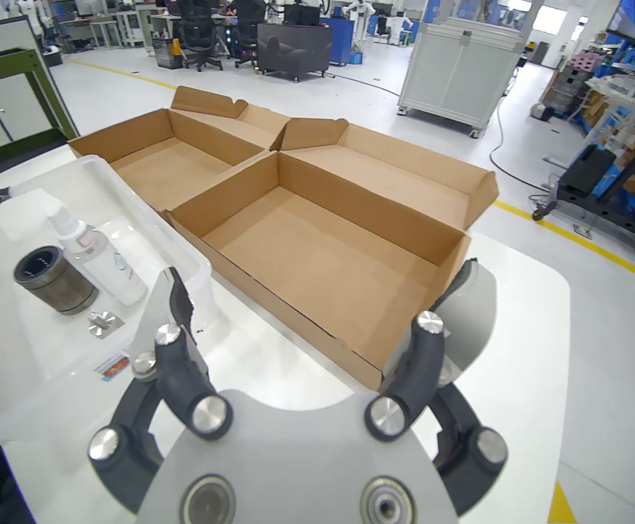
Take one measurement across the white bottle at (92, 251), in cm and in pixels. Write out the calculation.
Real size ≈ 3.3 cm
Endpoints: (79, 264), (107, 238)
Size in pixels = √((107 − 79)² + (264 − 238)²) = 38 px
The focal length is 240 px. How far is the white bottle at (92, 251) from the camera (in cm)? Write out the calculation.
Depth = focal length × real size ÷ size in pixels = 240 × 3.3 ÷ 38 = 20.8 cm
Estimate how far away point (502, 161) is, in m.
1.900
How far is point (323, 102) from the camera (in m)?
2.614
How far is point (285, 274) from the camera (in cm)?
32.0
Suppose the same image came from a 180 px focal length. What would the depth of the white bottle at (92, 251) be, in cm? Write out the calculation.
Depth = focal length × real size ÷ size in pixels = 180 × 3.3 ÷ 38 = 15.6 cm
